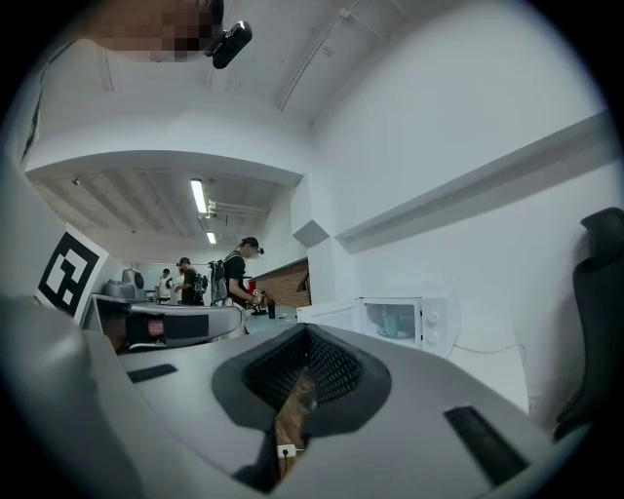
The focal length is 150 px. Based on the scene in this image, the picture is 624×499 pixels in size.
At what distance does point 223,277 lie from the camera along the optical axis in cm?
139.1

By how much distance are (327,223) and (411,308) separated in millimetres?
861

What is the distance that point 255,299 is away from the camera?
61.98 inches

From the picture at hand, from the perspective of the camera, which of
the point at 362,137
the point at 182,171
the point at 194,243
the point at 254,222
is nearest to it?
the point at 362,137

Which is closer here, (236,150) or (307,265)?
(236,150)

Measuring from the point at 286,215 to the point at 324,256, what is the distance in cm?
131.6

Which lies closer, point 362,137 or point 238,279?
point 362,137

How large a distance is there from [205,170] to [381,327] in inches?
72.05

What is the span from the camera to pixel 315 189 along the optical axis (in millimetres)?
1240

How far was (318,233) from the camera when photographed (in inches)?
48.69

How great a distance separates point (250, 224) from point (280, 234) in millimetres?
2281

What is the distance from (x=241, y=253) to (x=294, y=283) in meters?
0.920

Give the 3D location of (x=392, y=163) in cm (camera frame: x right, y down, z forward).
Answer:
(47.2, -50.7, 72.8)

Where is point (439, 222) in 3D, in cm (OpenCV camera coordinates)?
(68.9, -14.6, 64.4)

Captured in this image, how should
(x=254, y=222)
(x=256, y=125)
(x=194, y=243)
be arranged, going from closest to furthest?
(x=256, y=125)
(x=254, y=222)
(x=194, y=243)

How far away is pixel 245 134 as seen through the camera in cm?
112.4

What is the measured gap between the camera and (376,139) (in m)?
0.807

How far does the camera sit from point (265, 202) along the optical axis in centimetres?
334.2

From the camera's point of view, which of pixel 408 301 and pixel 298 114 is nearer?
pixel 408 301

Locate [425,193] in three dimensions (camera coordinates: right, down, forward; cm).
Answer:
(55.5, -27.4, 58.8)

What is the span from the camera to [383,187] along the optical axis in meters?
0.790

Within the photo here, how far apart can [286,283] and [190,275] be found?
2.186 metres

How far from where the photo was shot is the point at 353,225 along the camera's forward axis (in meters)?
1.002
